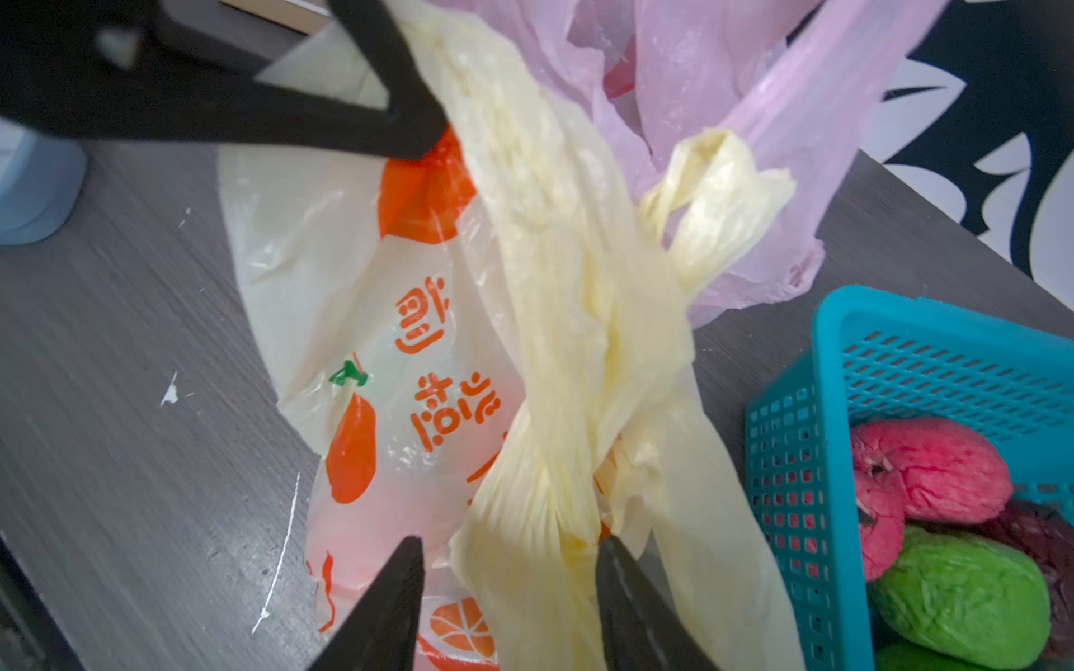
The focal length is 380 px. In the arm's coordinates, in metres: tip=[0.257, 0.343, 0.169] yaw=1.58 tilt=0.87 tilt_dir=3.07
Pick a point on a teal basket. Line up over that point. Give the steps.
Teal basket: pixel (904, 357)
Where the gripper would land: (500, 525)
Error right in the picture ≈ 0.221 m
Error up in the picture ≈ 0.083 m
Picture right, in the arm's axes = (cos(yaw), sin(yaw)) = (cos(1.58), sin(1.58)) = (-0.009, 1.000)
Picture up, in the arm's axes = (-sin(yaw), cos(yaw)) = (-1.000, -0.009)
Move = error right × picture right + error up × picture up = 0.221 × (-0.009, 1.000) + 0.083 × (-1.000, -0.009) = (-0.085, 0.220) m
Goal = tip + move = (0.257, 0.343) + (-0.085, 0.220) = (0.172, 0.563) m
Distance to move = √((-0.085)² + 0.220²) = 0.236 m
Lined up to begin with (within 0.02 m)? 0.236 ≥ 0.02, so no
